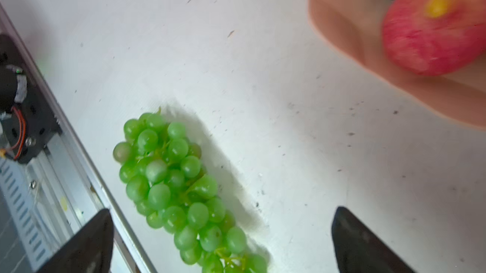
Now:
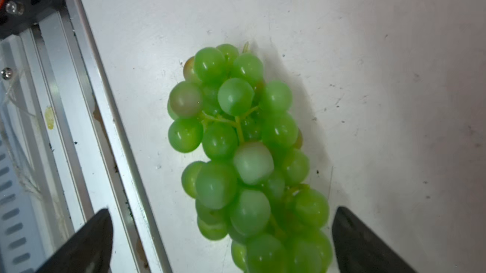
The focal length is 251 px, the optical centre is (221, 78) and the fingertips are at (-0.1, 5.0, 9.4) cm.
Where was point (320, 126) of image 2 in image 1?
[215, 138]
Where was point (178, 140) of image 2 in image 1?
[125, 177]
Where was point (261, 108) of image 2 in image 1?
[170, 141]
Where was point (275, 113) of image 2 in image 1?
[173, 141]
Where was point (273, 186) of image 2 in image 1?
[176, 180]
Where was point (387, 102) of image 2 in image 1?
[244, 108]
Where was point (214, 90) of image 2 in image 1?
[139, 141]
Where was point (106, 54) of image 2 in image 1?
[89, 147]
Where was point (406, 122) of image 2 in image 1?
[258, 115]
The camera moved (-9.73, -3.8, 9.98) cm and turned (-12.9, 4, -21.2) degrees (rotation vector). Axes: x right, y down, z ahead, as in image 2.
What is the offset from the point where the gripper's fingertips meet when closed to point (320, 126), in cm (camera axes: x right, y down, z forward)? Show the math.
Match in image 1: (215, 138)
Lens distortion: small
Corrected for the turn = (215, 138) rotated by (12.9, -4, 21.2) degrees = (187, 73)
Disparity in x = 187 - 320 = -133 px
Pixels from centre = 187 - 221 = -34 px
Depth = (focal length * move right - pixels from centre * move ahead) / disparity = (251 * (-9.73) - (-34) * 9.98) / (-133) = (-2442.23 - (-339.32)) / (-133) = -2102.91 / (-133) = 15.8 cm
Right of the camera: about 6.3 cm
Down from the camera: about 2.8 cm
From the fingertips = (right, down, depth) - fingertips = (6.3, 2.8, 15.8) - (-0.1, 5.0, 9.4) = (6.4, -2.2, 6.4) cm
Is that point where the fingertips would close? no
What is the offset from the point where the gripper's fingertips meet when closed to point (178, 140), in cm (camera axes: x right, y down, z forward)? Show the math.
Match in image 1: (125, 177)
Lens distortion: small
Corrected for the turn = (125, 177) rotated by (12.9, -4, 21.2) degrees = (90, 76)
Disparity in x = 90 - 178 = -88 px
Pixels from centre = 90 - 221 = -131 px
Depth = (focal length * move right - pixels from centre * move ahead) / disparity = (251 * (-9.73) - (-131) * 9.98) / (-88) = (-2442.23 - (-1307.38)) / (-88) = -1134.85 / (-88) = 12.9 cm
Right of the camera: about -2.2 cm
Down from the camera: about 2.9 cm
From the fingertips = (right, down, depth) - fingertips = (-2.2, 2.9, 12.9) - (-0.1, 5.0, 9.4) = (-2.1, -2.1, 3.5) cm
Is that point where the fingertips would close? no
